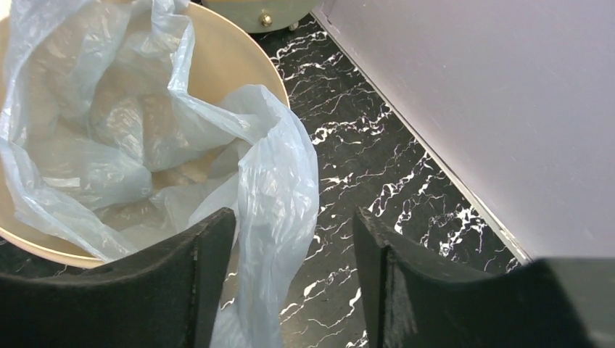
Operator: In this picture, the trash bag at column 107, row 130 is left of the gripper or right?
Robot: left
Operator: 30 centimetres forward along the gripper axis — would that still leave it short of the trash bag? Return a boolean.
Robot: false
